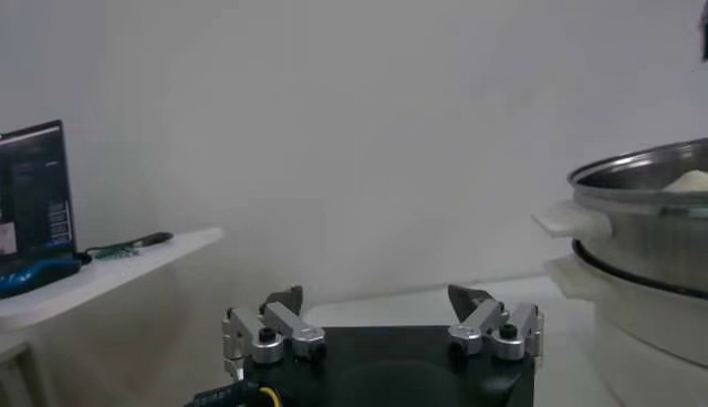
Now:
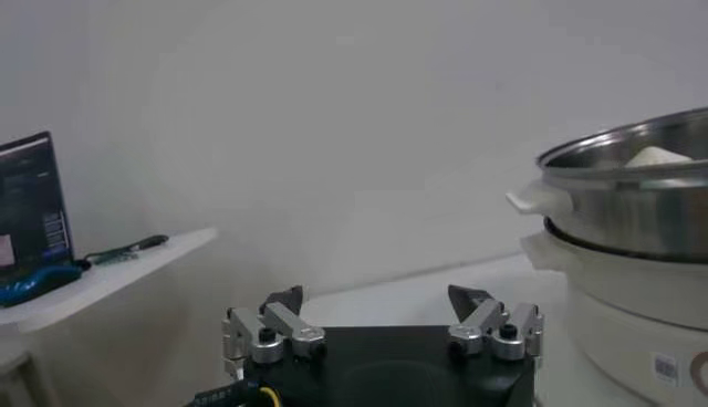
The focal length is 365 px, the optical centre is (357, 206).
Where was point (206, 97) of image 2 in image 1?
[220, 94]
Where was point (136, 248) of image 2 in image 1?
[139, 244]
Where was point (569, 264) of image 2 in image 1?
[602, 295]
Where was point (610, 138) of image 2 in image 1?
[651, 158]
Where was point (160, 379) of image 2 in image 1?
[156, 379]
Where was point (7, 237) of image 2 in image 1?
[10, 225]
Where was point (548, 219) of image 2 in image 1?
[577, 242]
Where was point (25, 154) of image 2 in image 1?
[35, 142]
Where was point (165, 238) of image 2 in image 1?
[169, 236]
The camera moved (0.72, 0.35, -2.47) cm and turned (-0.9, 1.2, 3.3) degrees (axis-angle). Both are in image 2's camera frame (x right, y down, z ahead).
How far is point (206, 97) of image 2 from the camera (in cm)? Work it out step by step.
Match in image 1: (220, 94)
Lens distortion: small
With the camera's turn undone = (220, 94) rotated by (0.9, -1.2, -3.3) degrees = (204, 95)
Parallax in x = 204 − 206 = -2 px, too small to triangulate
Depth ≈ 73.6 cm
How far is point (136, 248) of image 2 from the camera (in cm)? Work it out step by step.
Match in image 1: (139, 244)
Lens distortion: small
With the camera's turn undone = (139, 244) rotated by (0.9, -1.2, -3.3) degrees = (131, 252)
Parallax in x = 131 − 136 = -5 px, too small to triangulate
Depth ≈ 62.0 cm
